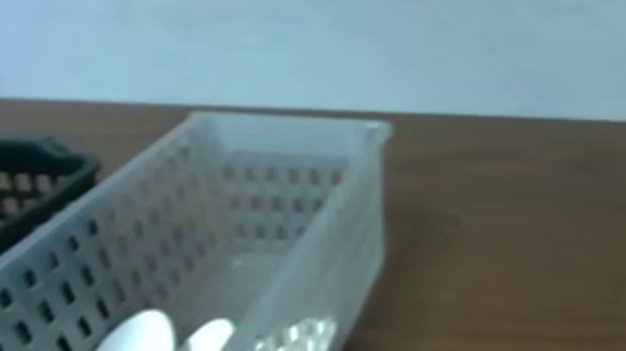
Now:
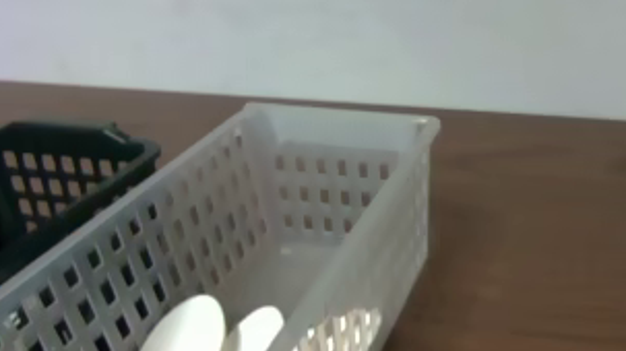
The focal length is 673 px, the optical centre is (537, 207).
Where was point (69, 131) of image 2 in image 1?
[3, 146]
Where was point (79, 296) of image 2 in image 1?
[15, 316]
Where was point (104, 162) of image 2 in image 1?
[42, 177]
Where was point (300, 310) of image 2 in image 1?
[247, 322]
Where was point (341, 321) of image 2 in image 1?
[292, 331]
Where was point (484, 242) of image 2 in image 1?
[441, 246]
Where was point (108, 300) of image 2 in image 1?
[47, 319]
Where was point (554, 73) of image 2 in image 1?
[508, 74]
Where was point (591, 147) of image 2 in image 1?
[547, 147]
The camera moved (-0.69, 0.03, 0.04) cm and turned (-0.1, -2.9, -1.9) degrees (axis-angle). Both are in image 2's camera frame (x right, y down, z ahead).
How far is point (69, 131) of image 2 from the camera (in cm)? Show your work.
Same point in image 1: (3, 146)
Lens distortion: too large to triangulate
Depth by eye ≈ 36.8 cm
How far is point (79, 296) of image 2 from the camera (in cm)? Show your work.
Same point in image 1: (15, 316)
Lens distortion: too large to triangulate
Depth by eye ≈ 28.9 cm
